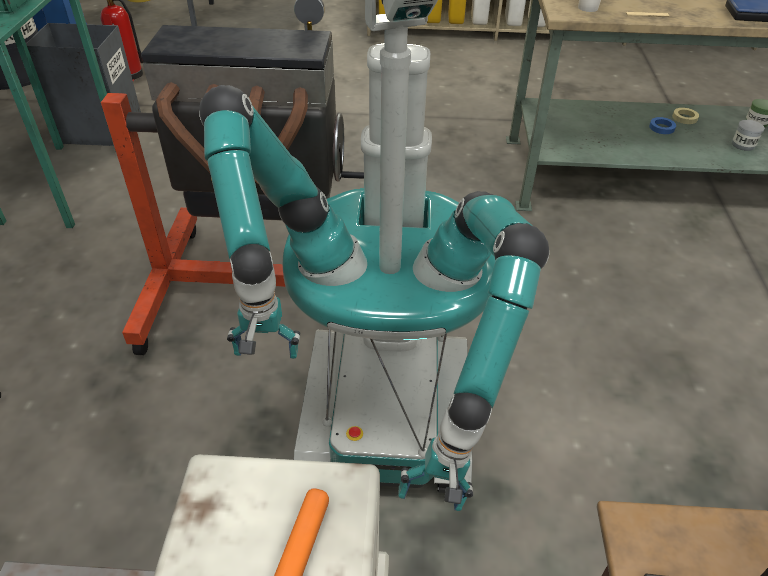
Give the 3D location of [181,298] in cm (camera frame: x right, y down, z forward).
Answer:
(-77.0, 4.0, 251.4)

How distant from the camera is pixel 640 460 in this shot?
202.9cm

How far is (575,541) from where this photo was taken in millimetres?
1839

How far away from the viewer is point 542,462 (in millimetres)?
2019

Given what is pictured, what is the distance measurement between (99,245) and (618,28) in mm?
2179

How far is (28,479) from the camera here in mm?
1955

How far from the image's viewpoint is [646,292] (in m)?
2.571

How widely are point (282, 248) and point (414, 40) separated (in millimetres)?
2167

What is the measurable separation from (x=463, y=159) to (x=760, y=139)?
132.4 cm

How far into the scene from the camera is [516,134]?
3325 mm

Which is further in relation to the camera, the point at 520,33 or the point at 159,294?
the point at 520,33

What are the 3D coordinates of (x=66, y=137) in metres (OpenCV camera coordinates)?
(-1.570, -0.744, 3.268)

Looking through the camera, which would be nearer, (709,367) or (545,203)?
(709,367)

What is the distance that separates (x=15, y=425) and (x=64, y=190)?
1.304m

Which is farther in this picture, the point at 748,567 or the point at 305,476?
the point at 748,567

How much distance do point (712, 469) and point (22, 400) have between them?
2.194 meters

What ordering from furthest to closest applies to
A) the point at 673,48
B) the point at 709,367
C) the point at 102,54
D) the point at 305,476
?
the point at 673,48
the point at 102,54
the point at 709,367
the point at 305,476

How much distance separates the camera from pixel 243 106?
1.163 metres

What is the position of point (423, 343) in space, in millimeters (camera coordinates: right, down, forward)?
(124, 174, 2073)

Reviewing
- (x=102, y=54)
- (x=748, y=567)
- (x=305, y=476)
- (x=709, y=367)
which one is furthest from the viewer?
(x=102, y=54)

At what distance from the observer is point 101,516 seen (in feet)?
6.149

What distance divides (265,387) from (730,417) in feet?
5.011

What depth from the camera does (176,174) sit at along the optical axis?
202.3cm
